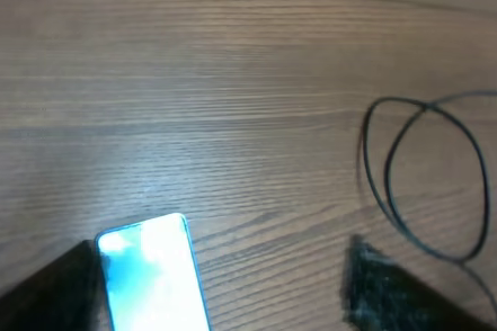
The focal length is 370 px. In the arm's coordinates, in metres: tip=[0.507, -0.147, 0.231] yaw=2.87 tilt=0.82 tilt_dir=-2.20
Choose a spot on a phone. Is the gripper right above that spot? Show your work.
Phone: at (154, 298)
Where the gripper would land: (128, 244)
Error right in the picture ≈ 0.024 m
Error up in the picture ≈ -0.042 m
Picture right, in the arm's axes = (cos(yaw), sin(yaw)) = (cos(2.87), sin(2.87)) = (-0.963, 0.268)
Picture up, in the arm's axes = (-sin(yaw), cos(yaw)) = (-0.268, -0.963)
Move = error right × picture right + error up × picture up = 0.024 × (-0.963, 0.268) + (-0.042) × (-0.268, -0.963) = (-0.012, 0.047) m
Goal = tip + move = (0.507, -0.147) + (-0.012, 0.047) = (0.495, -0.100) m
Length of the move = √((-0.012)² + 0.047²) = 0.049 m
Lined up (within 0.02 m)? 0.049 ≥ 0.02, so no
